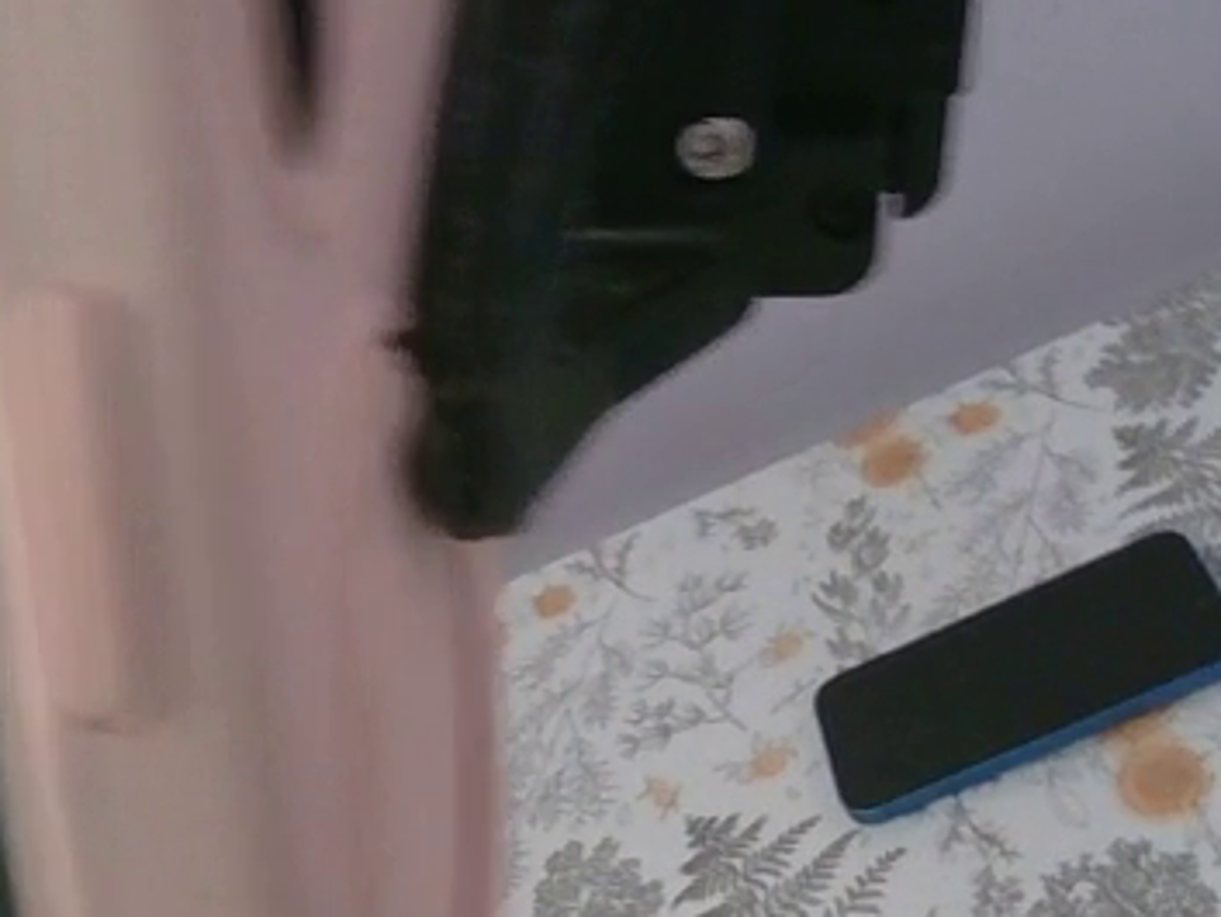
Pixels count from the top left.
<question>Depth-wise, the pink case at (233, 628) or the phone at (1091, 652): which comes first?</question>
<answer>pink case</answer>
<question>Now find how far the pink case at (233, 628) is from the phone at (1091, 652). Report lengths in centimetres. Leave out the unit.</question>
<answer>48.3</answer>
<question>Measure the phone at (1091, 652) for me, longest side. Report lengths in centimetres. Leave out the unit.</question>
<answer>14.6</answer>
